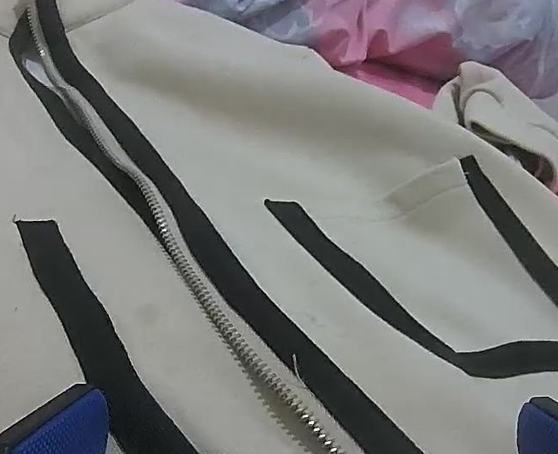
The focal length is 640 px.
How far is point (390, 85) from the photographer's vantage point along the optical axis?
0.581m

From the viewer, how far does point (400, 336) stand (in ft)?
0.650

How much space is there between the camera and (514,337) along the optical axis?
232mm

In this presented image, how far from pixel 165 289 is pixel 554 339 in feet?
0.516

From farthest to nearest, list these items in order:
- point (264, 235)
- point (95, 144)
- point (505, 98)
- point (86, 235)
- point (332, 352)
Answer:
point (505, 98) > point (95, 144) > point (264, 235) > point (86, 235) > point (332, 352)

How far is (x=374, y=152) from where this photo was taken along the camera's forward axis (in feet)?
1.028

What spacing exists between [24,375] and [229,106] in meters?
0.221

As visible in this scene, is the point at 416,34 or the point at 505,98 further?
the point at 416,34

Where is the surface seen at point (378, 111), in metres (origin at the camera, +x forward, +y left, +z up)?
(0.322, -0.051, 0.060)

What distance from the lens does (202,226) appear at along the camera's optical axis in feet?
0.733

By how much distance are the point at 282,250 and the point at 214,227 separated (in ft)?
0.094

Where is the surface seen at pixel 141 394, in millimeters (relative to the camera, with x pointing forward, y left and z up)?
(150, 34, -41)

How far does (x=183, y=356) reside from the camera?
169 mm

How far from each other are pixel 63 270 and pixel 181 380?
5.4cm

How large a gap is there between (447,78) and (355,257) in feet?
1.483

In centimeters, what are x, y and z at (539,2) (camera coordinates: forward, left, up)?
(63.0, -28.4, 25.1)

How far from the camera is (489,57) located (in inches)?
24.82

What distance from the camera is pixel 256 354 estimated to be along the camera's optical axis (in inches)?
6.82

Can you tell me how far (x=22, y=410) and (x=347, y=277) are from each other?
0.132m

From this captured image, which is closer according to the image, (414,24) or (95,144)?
(95,144)

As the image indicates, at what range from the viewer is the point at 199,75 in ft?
1.152

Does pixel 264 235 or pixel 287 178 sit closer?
pixel 264 235

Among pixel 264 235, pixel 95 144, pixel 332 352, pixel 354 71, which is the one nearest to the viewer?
pixel 332 352
